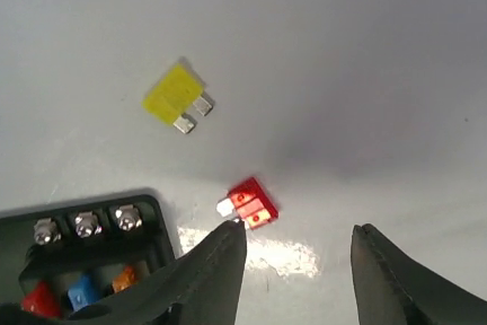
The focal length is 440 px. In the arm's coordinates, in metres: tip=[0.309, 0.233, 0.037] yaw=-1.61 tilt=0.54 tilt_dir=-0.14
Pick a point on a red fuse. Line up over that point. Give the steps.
Red fuse: at (247, 199)
Where the gripper would land: (288, 204)
Offset right in the image ≈ -0.015 m
Offset up in the image ≈ 0.003 m
Image right, in the arm's axes = (cos(yaw), sin(yaw)) = (cos(-1.61), sin(-1.61)) = (-0.039, -0.999)
Image up, in the arm's axes = (-sin(yaw), cos(yaw)) = (0.999, -0.039)
Move = offset right · image right + offset up · image up = -0.015 · (-0.039, -0.999) + 0.003 · (0.999, -0.039) = (0.004, 0.015) m
Target = tip + move = (0.309, 0.233) + (0.004, 0.015) = (0.313, 0.248) m
Distance to move = √(0.004² + 0.015²) = 0.016 m
Lined up already (within 0.02 m)? 0.016 < 0.02, so yes
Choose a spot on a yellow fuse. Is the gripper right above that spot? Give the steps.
Yellow fuse: at (179, 90)
Where the gripper would land: (288, 204)
Offset right in the image ≈ -0.037 m
Offset up in the image ≈ 0.045 m
Image right, in the arm's axes = (cos(yaw), sin(yaw)) = (cos(-1.61), sin(-1.61)) = (-0.039, -0.999)
Image up, in the arm's axes = (-sin(yaw), cos(yaw)) = (0.999, -0.039)
Move = offset right · image right + offset up · image up = -0.037 · (-0.039, -0.999) + 0.045 · (0.999, -0.039) = (0.046, 0.035) m
Target = tip + move = (0.309, 0.233) + (0.046, 0.035) = (0.355, 0.268) m
Distance to move = √(0.046² + 0.035²) = 0.058 m
Lined up (within 0.02 m)? 0.058 ≥ 0.02, so no
